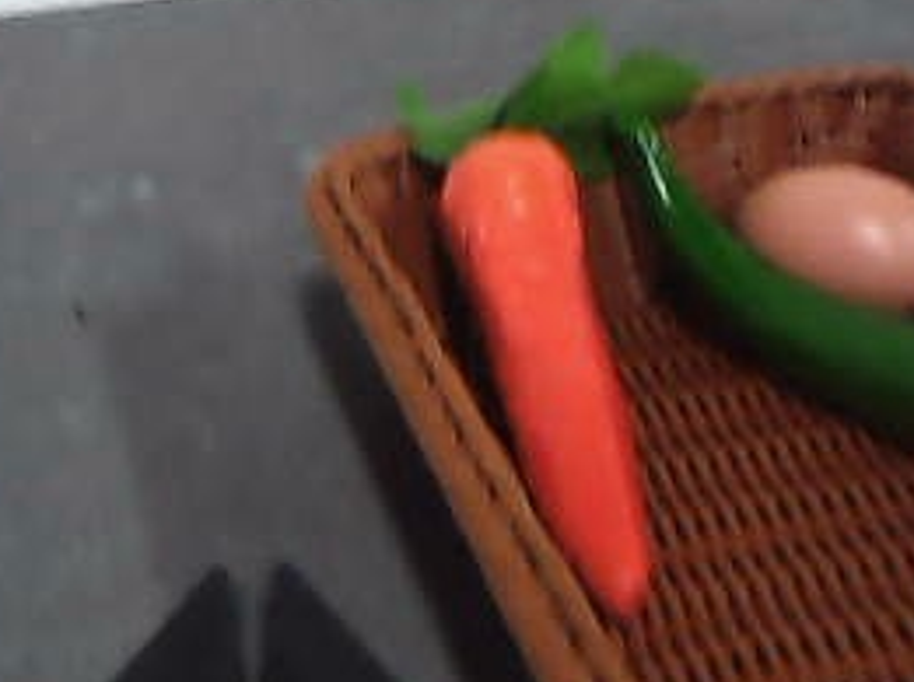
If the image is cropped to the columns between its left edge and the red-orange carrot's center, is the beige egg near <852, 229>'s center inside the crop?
no
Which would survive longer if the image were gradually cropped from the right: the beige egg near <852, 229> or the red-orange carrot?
the red-orange carrot
